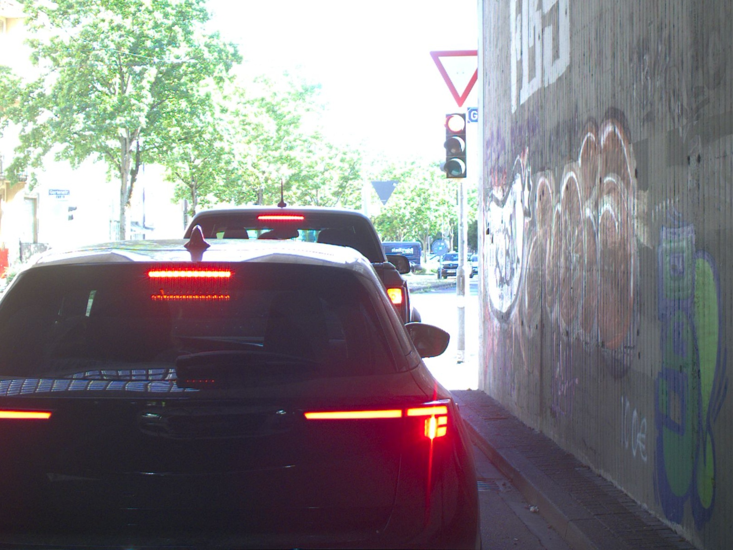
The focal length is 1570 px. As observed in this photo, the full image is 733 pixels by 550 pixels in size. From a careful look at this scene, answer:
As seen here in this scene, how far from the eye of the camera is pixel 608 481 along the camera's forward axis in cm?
972

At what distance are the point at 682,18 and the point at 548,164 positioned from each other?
14.8 ft

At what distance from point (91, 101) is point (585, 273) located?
1777 inches

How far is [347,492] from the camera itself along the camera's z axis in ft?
14.1

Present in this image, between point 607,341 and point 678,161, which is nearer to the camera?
point 678,161

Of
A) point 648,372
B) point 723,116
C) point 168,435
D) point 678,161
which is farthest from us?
point 648,372

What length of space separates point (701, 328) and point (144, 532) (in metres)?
3.95

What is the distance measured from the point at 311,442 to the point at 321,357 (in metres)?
0.31

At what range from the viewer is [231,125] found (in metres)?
57.9

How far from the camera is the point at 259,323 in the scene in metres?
4.80

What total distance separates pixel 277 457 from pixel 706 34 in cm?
396

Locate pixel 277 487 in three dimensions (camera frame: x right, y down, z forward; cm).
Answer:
(-24, 58, 429)

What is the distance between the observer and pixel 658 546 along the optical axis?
7687mm

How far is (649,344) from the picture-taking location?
867 centimetres

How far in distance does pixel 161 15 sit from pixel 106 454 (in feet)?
179

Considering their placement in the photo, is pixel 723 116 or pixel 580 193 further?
pixel 580 193

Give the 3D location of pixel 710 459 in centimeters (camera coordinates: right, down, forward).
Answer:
(161, 86, 739)

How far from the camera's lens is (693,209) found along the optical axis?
7624 millimetres

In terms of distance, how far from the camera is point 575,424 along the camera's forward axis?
11.1 metres

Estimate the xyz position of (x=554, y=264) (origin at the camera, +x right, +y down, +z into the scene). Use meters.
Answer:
(1.43, -0.08, 11.92)

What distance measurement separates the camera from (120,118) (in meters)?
54.1

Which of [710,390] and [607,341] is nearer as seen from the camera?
[710,390]

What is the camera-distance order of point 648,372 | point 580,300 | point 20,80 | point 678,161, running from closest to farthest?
point 678,161, point 648,372, point 580,300, point 20,80
